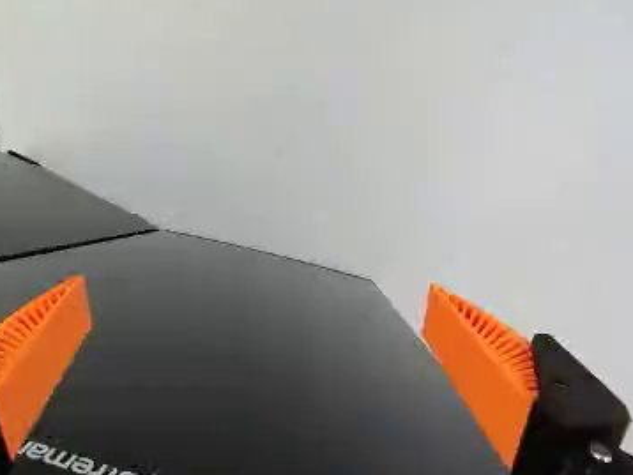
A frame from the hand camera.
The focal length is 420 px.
From the viewpoint of this photo, the point at [517, 131] is 91.0 centimetres away.
From the lens, the black panel at [262, 376] is about 29.4 centimetres away.
Between the point at [85, 408] and the point at [83, 37], the one lying at greater depth is the point at [83, 37].
Seen from the camera, the point at [87, 113] lies at a depth of 88.4 centimetres.
The point at [425, 156] is at a depth of 90.8 centimetres.
A string stretched from the point at [517, 131] to the black panel at [262, 376] would measure 82.2 centimetres.
